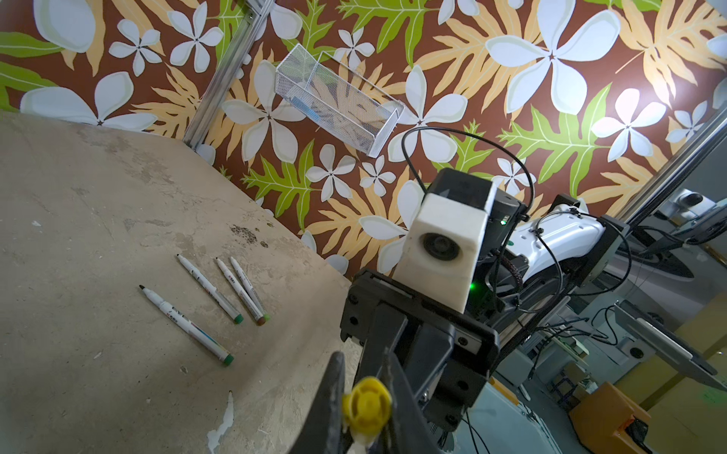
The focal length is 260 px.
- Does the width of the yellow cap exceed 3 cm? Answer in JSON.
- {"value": false}
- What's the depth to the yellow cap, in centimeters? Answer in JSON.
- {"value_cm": 6.7}
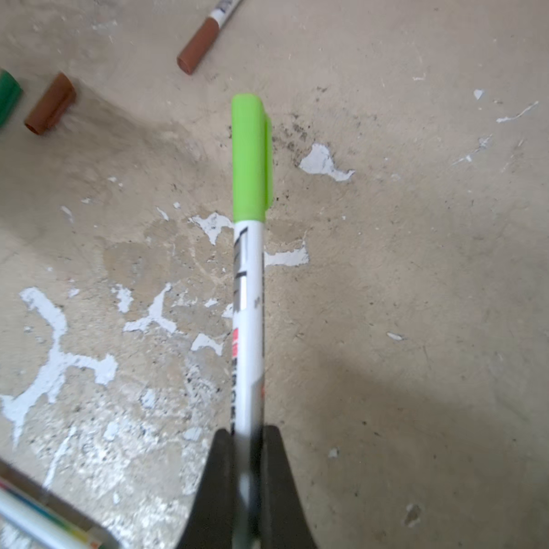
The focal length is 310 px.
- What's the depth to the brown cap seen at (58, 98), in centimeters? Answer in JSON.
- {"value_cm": 20.4}
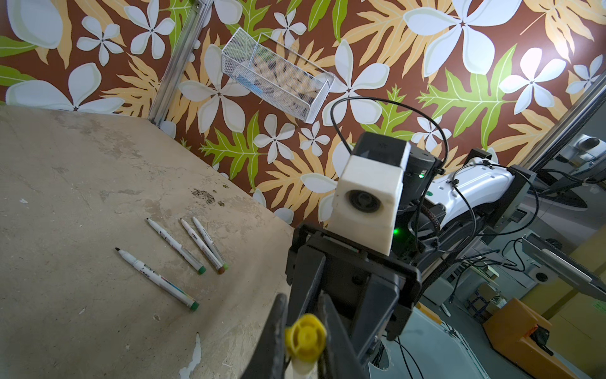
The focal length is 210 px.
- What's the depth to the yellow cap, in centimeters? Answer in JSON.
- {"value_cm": 6.8}
